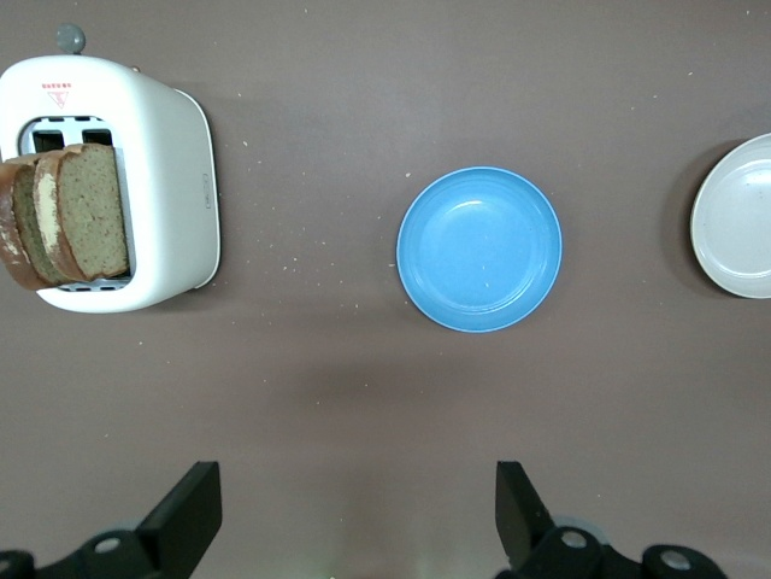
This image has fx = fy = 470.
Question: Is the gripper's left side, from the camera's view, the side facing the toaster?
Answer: Yes.

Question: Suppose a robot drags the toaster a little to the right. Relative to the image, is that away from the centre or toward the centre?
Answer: Toward the centre.

